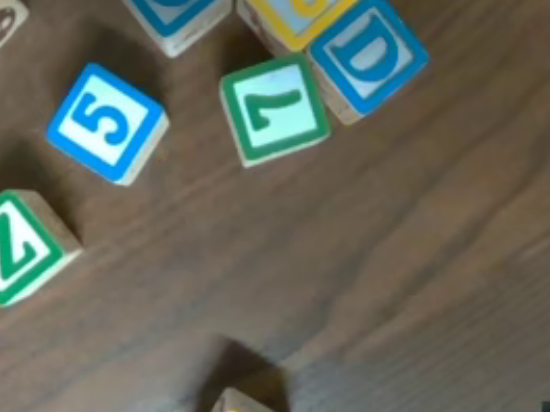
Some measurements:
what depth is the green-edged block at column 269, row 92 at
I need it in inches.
8.9

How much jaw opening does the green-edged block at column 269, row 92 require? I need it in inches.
1.2

